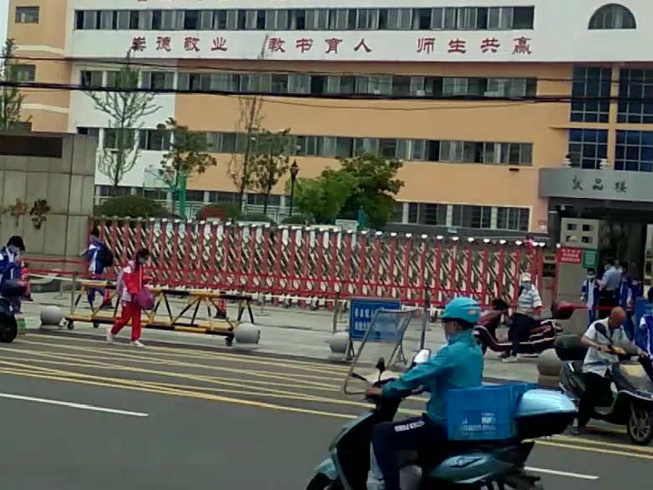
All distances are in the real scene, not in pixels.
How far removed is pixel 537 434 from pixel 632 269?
37131 millimetres

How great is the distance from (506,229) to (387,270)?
31.3m

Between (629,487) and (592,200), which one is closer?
(629,487)

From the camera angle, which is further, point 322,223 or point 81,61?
point 81,61

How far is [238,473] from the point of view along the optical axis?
12.1m

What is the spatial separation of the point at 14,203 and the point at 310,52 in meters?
36.1

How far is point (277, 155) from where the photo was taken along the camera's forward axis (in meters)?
65.4

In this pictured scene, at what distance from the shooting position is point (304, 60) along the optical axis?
73926 mm

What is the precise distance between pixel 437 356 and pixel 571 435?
768 centimetres

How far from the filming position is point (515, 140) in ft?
228

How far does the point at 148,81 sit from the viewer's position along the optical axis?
7621 cm

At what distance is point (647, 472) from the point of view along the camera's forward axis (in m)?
13.8

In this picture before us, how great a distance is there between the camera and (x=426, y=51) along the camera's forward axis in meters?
70.6

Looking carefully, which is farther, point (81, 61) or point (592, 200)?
point (81, 61)

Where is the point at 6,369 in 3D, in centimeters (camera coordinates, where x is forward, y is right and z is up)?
(1917, -412, -160)

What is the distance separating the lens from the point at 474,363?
9533mm

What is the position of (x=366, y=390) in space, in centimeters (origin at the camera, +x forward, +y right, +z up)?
(992, 27, -98)

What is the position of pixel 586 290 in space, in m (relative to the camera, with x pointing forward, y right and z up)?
(32.66, 5.87, -1.03)

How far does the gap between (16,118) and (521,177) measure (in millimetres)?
24166

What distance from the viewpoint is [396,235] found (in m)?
39.6

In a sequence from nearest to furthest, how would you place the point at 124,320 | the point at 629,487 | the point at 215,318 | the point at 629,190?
the point at 629,487 → the point at 124,320 → the point at 215,318 → the point at 629,190

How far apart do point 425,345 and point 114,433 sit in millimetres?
14937

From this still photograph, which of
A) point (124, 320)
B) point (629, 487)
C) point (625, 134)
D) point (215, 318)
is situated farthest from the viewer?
point (625, 134)
